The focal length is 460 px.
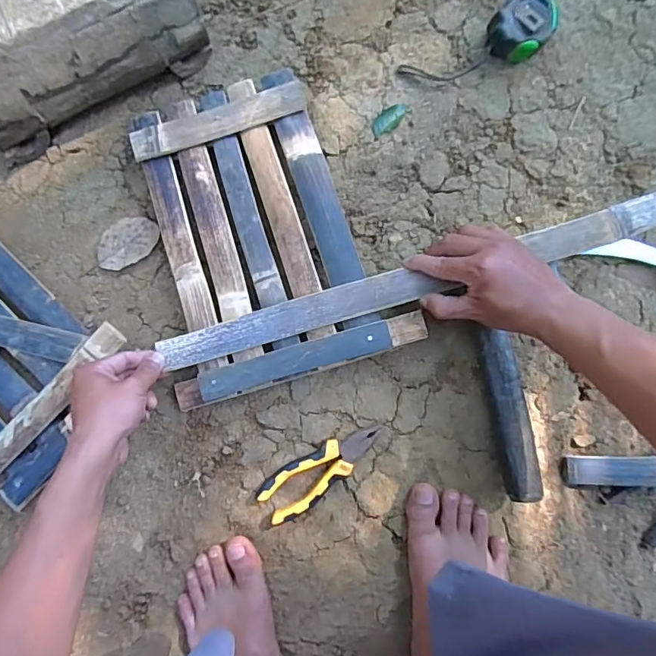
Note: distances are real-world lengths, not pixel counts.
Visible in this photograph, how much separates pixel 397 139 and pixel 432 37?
0.138m

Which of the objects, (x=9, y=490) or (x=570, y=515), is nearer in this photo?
(x=9, y=490)

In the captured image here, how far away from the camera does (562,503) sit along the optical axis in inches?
21.91

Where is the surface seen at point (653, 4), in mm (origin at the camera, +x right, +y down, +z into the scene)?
(393, -397, 612)

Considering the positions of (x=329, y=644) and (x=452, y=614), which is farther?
(x=329, y=644)

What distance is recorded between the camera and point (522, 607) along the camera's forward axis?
1.097 ft

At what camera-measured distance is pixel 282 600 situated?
20.29 inches

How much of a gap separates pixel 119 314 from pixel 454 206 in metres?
0.425

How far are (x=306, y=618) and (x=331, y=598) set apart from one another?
3.5 centimetres

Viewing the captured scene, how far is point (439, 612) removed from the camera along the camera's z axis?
41.3 centimetres

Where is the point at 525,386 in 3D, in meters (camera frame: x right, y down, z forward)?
(0.221, 0.065, 0.558)

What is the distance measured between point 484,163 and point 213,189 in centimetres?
32.6

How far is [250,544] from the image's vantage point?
19.79 inches

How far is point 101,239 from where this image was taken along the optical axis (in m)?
0.538

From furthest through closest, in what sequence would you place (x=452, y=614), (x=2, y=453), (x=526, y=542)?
(x=526, y=542) → (x=2, y=453) → (x=452, y=614)

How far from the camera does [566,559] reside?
54.8 centimetres

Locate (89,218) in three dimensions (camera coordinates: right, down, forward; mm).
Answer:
(-295, -136, 539)

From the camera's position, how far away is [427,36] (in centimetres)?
58.9

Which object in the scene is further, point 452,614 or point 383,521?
point 383,521

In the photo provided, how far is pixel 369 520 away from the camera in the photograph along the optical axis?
0.527m

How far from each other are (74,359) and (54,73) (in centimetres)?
31.5

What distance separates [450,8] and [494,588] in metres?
0.635

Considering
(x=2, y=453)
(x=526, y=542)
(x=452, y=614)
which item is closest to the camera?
(x=452, y=614)
